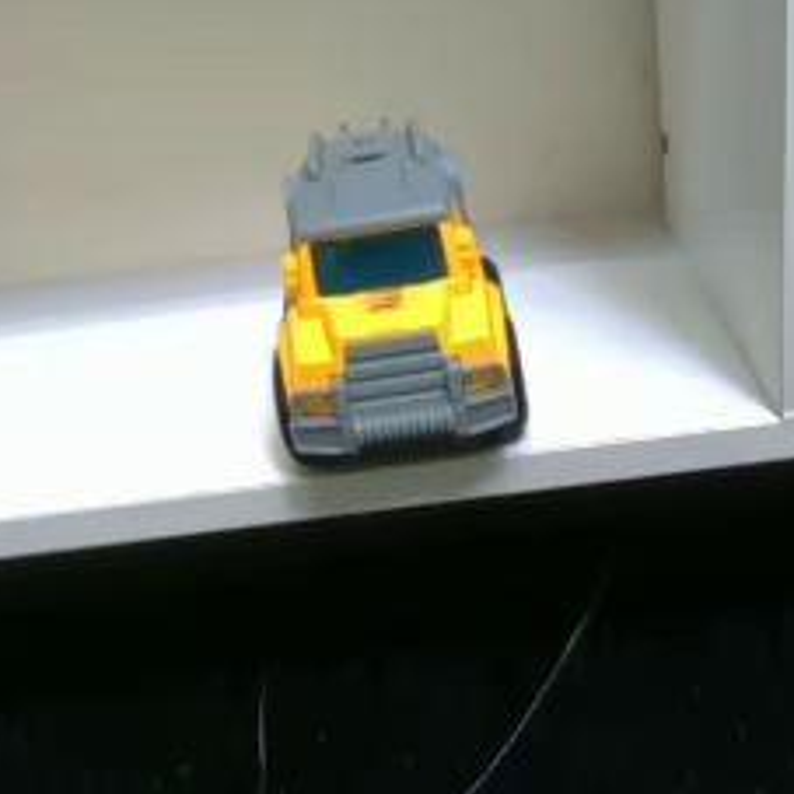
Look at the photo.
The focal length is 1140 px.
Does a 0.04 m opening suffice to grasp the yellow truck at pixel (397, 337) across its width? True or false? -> False.
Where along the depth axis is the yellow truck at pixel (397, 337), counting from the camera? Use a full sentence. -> Seen from the camera, the yellow truck at pixel (397, 337) lies at a depth of 0.271 m.
